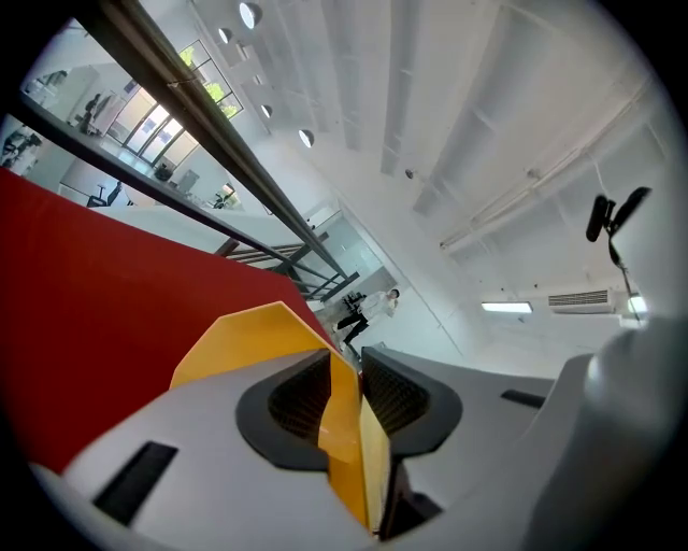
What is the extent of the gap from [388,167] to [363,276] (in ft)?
11.156

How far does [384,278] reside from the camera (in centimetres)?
554.1

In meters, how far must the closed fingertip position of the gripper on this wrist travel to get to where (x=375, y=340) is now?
4.135

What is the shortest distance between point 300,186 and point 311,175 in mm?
489

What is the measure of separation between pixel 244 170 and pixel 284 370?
479 mm

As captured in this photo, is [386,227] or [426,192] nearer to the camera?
[426,192]

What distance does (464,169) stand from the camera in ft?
7.086

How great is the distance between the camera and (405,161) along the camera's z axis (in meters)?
3.232

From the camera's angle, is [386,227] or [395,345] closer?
[395,345]

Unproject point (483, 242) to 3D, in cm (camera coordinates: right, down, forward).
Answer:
(288.1, -58.9, 274.0)

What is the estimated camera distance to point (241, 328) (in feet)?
0.517

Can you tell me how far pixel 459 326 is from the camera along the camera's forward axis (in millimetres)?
3696

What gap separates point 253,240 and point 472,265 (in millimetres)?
4523

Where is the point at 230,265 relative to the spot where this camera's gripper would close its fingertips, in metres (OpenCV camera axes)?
(-0.358, -0.071, 0.333)

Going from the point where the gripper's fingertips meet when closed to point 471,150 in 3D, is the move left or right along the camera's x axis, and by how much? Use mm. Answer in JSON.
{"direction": "right", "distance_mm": 2004}

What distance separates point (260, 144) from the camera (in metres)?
4.622

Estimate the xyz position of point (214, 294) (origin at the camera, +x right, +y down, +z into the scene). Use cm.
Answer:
(-30.6, 5.5, 32.2)

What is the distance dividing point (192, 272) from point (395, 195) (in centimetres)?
486.3

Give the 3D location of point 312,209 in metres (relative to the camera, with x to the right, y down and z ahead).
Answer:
(-0.943, -1.832, 4.595)

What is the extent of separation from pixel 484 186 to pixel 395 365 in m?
3.374

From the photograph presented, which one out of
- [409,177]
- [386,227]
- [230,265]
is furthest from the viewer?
[386,227]

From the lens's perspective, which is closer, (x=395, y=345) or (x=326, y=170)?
(x=395, y=345)

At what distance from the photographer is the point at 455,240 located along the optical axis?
3.299 meters

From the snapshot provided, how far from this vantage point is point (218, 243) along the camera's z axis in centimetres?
213.1

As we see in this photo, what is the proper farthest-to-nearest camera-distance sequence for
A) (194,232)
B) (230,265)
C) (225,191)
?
1. (225,191)
2. (194,232)
3. (230,265)

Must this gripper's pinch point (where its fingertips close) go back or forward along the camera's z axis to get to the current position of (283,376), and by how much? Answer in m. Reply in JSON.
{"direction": "back", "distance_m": 0.041}

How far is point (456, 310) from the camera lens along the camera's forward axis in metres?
3.807
